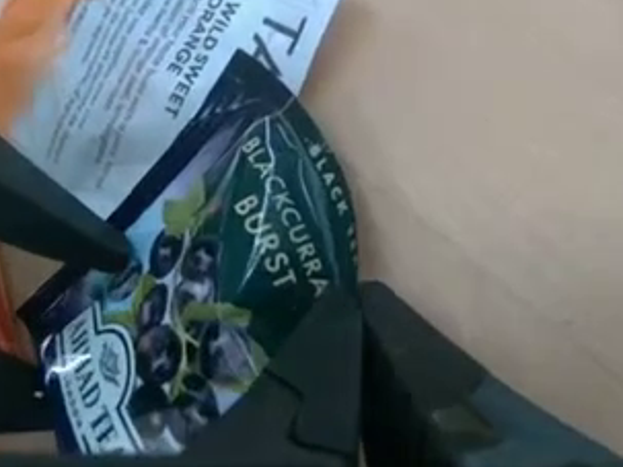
From the camera, how far is the dark Ahmad blackcurrant sachet @ (198, 278)? 0.114 m
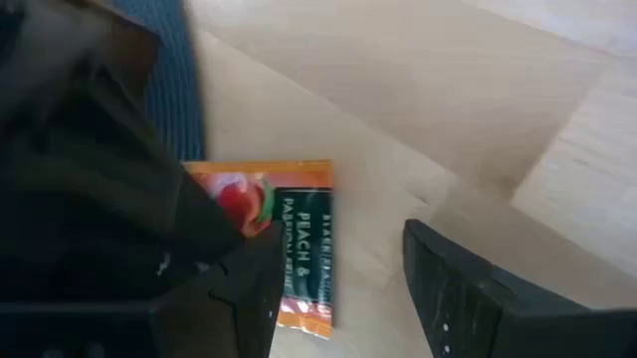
From the camera, how far is the orange-red tea sachet @ (300, 250)? 0.121 m
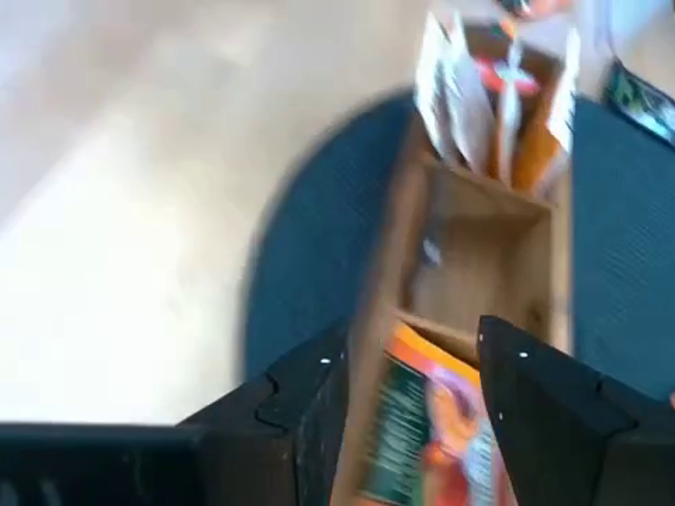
From the camera, how far is pixel (459, 360)? 0.165 m
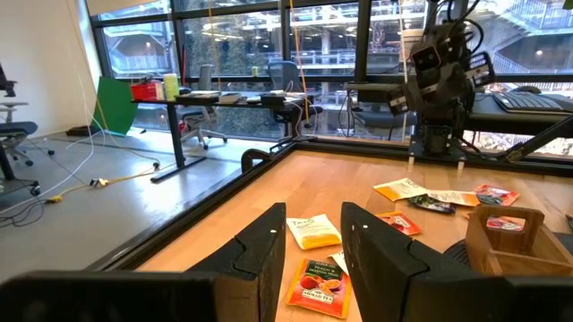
From the camera, how far is pixel (148, 93)? 2.508 m
